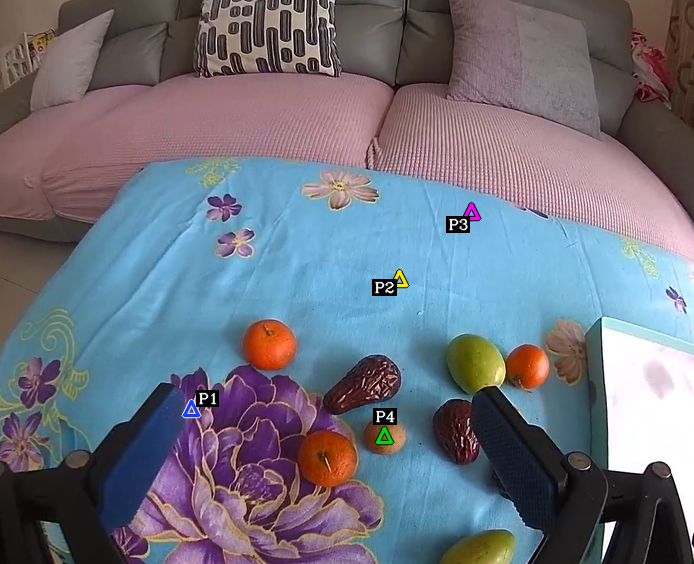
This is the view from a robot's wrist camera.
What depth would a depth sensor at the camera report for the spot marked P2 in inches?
The spot marked P2 has a depth from the camera of 12.4in.

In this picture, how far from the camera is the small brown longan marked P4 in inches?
Judging by eye, the small brown longan marked P4 is 7.9in from the camera.

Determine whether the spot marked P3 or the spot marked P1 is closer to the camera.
Between the spot marked P1 and the spot marked P3, the nearer to the camera turns out to be the spot marked P1.

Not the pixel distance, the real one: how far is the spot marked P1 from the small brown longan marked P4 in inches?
The distance separating the spot marked P1 and the small brown longan marked P4 is roughly 5.3in.

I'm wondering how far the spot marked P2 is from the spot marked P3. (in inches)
The segment joining the spot marked P3 and the spot marked P2 has a length of 5.9in.

